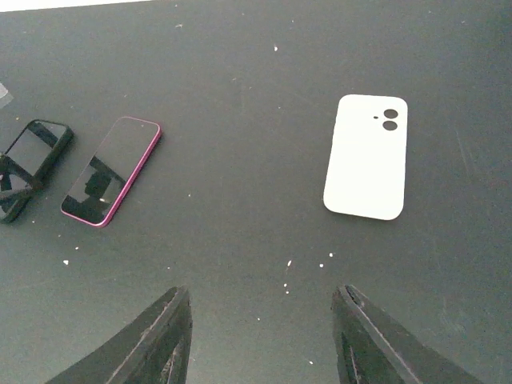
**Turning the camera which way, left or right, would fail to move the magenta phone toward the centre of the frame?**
right

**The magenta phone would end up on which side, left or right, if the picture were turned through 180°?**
right

